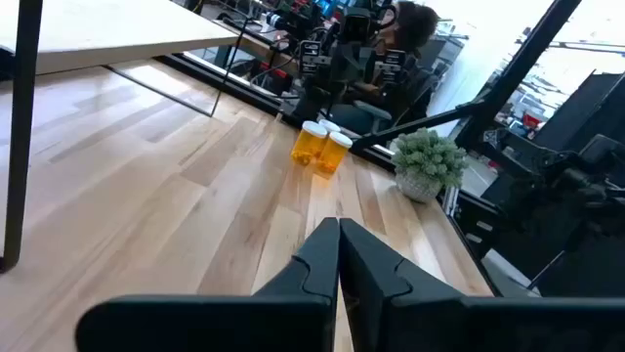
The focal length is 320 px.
| depth at point (479,17) (inches) | 175.8 |
| farther from viewpoint point (304,127) vs point (312,221) | point (304,127) |
| excess range of point (445,202) relative to point (279,206) (inches) | 11.6 |
| range to point (459,198) (inches) | 31.3 |
| point (459,198) to point (445,202) dist (inches) | 3.7 |
